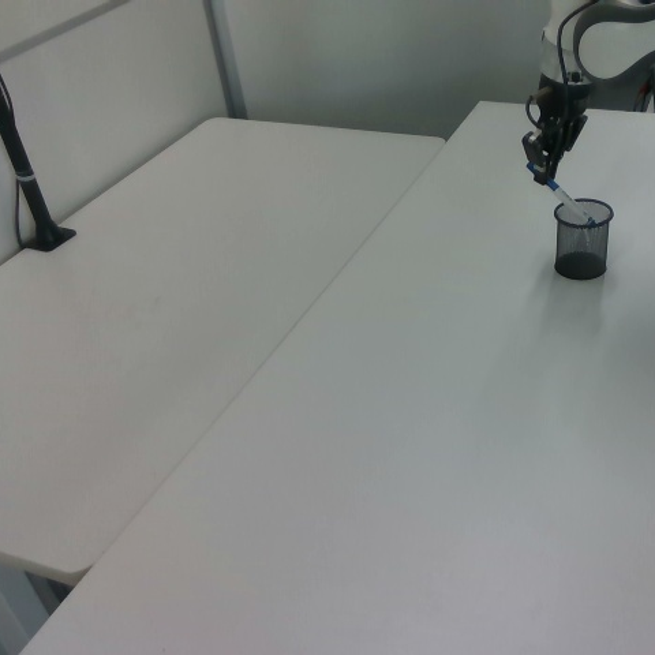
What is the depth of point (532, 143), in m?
1.209
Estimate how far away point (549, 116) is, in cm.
119.8
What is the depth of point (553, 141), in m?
1.236
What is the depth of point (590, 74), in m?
1.025
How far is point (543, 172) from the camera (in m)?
1.281
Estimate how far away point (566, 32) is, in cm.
110.6
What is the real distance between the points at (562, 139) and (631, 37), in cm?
29.9
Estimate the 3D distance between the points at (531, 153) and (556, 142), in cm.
4.0
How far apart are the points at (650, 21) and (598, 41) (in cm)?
6.4
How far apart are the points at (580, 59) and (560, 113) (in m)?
0.169
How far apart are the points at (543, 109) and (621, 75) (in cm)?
20.2
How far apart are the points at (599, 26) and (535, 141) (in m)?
0.239
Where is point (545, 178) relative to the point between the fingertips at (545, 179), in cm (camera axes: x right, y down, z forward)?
-0.3, 0.2, -2.1
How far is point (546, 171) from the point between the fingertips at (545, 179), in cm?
3.1
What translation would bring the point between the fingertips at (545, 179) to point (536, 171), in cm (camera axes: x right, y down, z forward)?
-1.6, -0.8, -2.6
